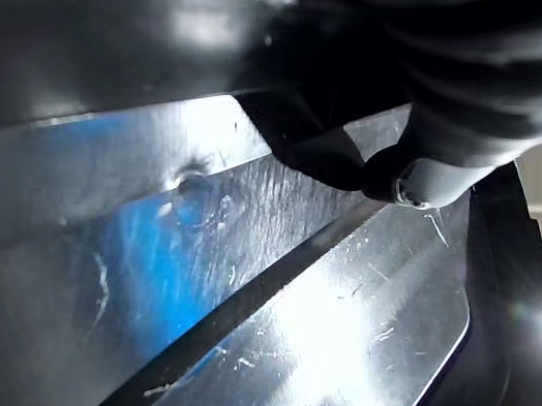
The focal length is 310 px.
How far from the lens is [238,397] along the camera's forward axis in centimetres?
8.1

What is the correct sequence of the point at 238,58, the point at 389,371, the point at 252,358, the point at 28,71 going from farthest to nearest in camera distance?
the point at 389,371 → the point at 252,358 → the point at 238,58 → the point at 28,71

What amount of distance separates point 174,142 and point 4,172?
0.031m

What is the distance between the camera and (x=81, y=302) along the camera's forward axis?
6.3 centimetres

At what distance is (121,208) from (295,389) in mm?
76

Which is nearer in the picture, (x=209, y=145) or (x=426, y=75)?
(x=426, y=75)

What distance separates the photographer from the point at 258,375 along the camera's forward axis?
0.086 m

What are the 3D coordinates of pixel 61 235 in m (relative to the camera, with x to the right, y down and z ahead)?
(-0.041, 0.006, 0.061)

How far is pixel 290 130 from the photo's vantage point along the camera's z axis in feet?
0.280

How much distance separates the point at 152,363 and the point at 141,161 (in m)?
0.046

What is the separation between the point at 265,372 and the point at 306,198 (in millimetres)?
55

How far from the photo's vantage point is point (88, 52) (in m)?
0.044

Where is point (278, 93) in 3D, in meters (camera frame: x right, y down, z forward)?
(0.002, -0.028, 0.081)

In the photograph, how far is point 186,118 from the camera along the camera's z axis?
0.074 meters

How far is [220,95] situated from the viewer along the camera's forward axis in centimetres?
7.7

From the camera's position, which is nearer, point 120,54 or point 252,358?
point 120,54

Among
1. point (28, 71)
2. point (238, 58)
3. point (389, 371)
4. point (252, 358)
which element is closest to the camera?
point (28, 71)

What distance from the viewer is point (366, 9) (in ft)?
0.181

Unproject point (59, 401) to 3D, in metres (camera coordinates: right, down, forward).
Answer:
(-0.042, 0.039, 0.060)

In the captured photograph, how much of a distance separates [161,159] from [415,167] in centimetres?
5.8

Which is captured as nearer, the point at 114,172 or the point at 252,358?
the point at 114,172

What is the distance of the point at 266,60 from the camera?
0.071 metres

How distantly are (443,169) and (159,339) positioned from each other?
75 millimetres
